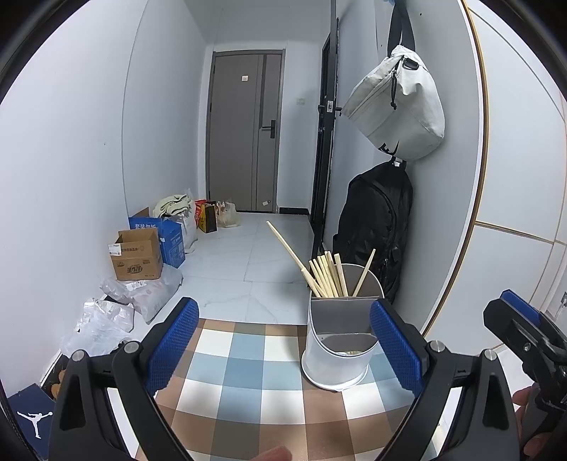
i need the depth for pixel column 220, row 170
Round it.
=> 240 centimeters
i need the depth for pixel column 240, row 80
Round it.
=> 194 centimeters
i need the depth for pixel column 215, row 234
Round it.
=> 188 centimeters
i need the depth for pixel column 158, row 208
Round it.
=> 130 centimeters
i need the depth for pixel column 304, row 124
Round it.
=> 217 centimeters
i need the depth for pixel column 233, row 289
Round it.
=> 120 centimeters
